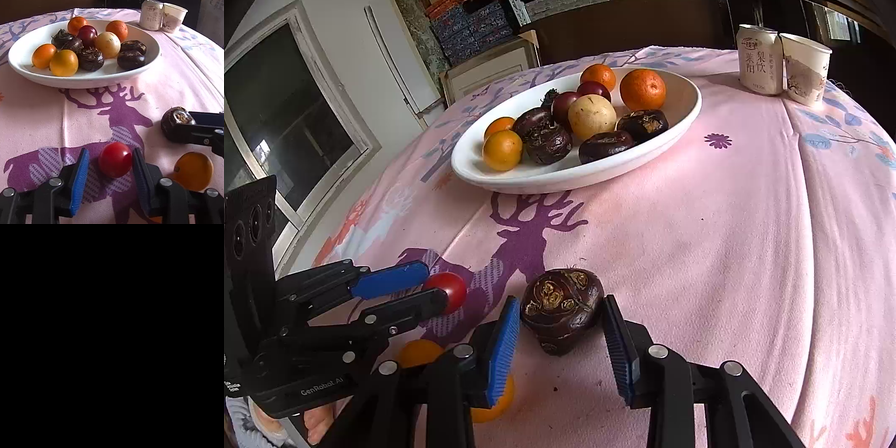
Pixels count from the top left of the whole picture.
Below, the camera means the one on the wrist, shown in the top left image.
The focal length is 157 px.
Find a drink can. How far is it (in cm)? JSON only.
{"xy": [151, 14], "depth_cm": 35.4}
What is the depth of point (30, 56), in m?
0.24
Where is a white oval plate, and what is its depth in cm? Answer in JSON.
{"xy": [138, 71], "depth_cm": 17.5}
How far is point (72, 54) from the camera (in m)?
0.18
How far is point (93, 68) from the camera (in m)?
0.21
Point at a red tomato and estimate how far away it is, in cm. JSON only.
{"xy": [114, 159], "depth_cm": 11.4}
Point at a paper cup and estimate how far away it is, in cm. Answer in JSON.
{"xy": [174, 14], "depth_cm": 34.4}
